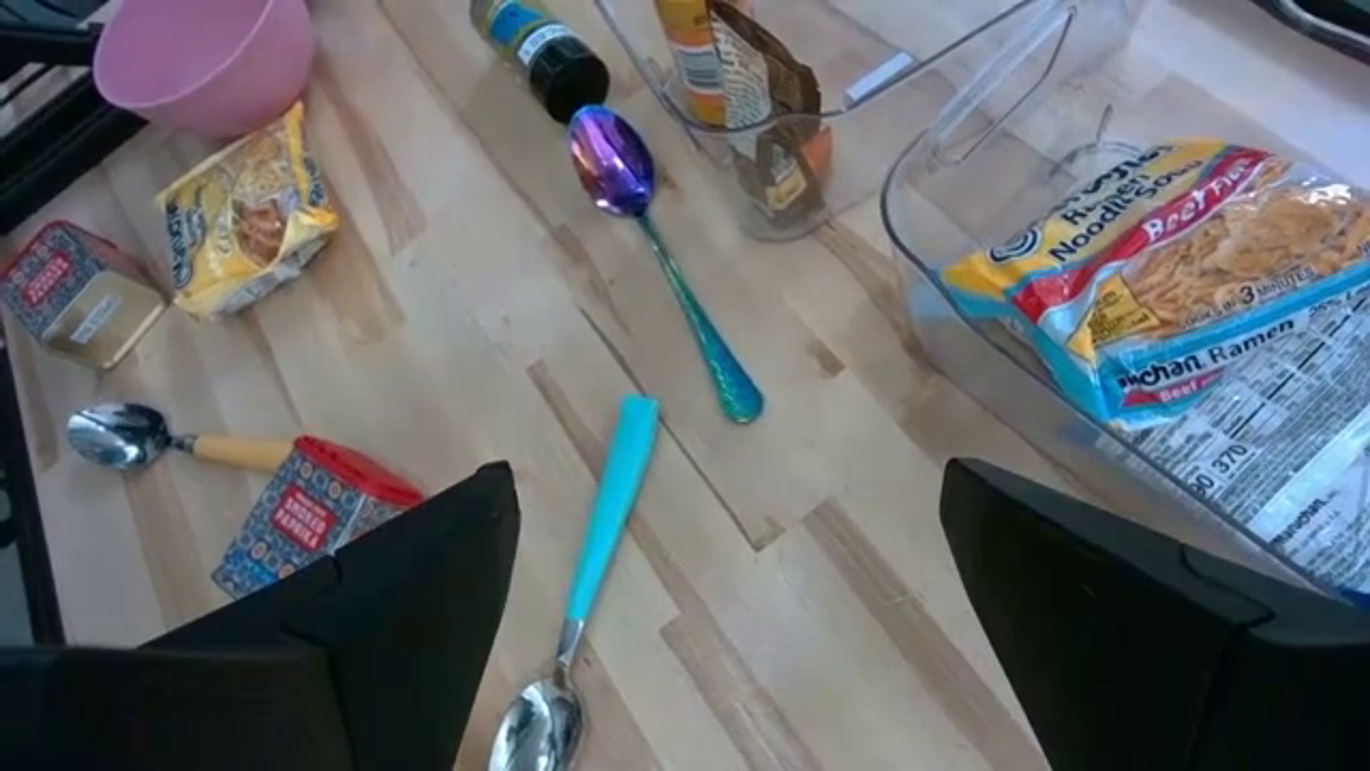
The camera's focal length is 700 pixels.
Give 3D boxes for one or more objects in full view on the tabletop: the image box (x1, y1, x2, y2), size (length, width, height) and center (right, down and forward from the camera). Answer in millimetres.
1. teal handled spoon: [569, 105, 764, 424]; [191, 39, 33]; [-14, -66, 365] mm

